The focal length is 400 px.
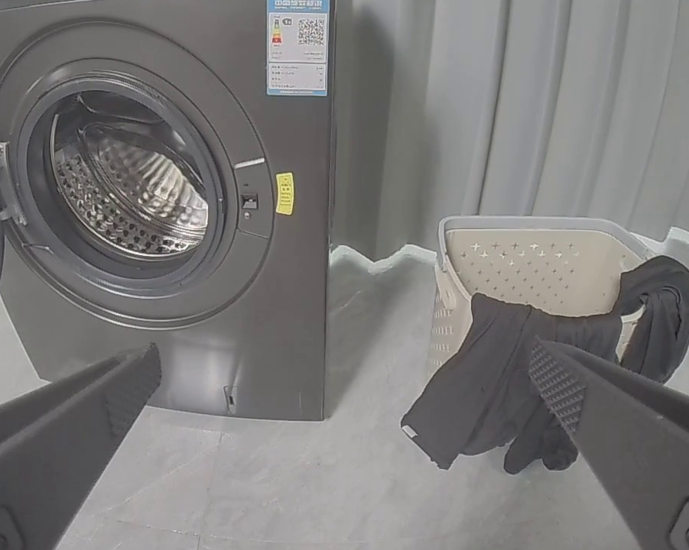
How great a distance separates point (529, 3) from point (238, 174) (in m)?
0.89

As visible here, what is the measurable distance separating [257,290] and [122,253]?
0.26 meters

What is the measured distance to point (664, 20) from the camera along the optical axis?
0.78 meters

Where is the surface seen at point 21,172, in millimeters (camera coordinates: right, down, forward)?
(-469, -116, 460)

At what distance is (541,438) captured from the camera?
60.5 cm

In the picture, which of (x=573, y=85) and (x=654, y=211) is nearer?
(x=573, y=85)

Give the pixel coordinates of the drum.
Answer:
[131, 182]

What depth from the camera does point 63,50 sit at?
36.5cm

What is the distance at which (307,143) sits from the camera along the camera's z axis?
1.425ft

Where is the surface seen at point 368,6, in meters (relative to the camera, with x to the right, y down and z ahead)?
(0.063, -0.636, 0.799)

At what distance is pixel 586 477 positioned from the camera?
65.9 cm

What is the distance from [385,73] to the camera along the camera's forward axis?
0.86 meters

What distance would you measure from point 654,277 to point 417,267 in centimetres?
69.7

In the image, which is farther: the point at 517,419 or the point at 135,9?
the point at 517,419

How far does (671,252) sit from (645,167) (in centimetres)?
40.6

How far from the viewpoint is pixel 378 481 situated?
26.88 inches

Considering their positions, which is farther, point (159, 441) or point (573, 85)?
point (573, 85)

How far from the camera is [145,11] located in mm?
334
